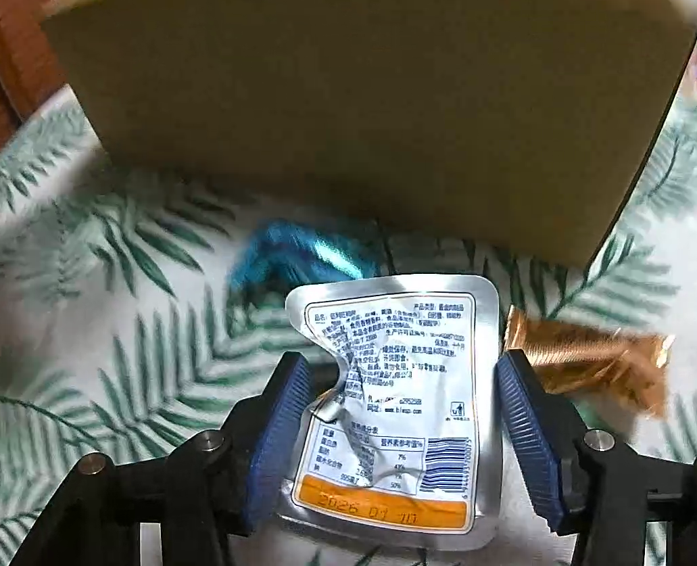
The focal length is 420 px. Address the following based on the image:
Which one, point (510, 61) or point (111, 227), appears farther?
point (111, 227)

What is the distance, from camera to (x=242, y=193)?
0.215m

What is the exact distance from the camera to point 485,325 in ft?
0.413

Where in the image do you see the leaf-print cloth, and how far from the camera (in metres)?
(74,346), 0.176 metres

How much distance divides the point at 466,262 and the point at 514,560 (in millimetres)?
122

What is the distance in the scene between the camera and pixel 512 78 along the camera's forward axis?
4.09 inches

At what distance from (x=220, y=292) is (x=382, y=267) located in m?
0.074

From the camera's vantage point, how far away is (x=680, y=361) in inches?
5.24

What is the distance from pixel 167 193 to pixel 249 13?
0.442ft

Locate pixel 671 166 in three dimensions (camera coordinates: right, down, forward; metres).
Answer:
(0.197, -0.069, 0.192)

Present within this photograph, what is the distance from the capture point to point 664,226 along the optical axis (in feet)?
0.559

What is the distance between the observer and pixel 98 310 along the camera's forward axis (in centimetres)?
18.5

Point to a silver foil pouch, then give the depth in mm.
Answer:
(395,400), 113 mm

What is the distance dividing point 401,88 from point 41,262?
0.235 m

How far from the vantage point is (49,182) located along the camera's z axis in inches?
10.09

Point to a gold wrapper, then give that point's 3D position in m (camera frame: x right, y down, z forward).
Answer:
[587,362], at (0.082, 0.029, 0.126)

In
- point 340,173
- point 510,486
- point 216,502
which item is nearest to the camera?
point 216,502

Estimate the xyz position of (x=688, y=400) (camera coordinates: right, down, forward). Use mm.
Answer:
(136, 52, 124)

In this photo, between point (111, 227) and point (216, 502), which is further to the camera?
point (111, 227)

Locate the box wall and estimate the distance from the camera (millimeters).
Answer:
(372, 95), 131 millimeters

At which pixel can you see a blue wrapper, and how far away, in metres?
[298, 254], 0.166 metres

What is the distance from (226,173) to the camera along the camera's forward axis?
8.23 inches
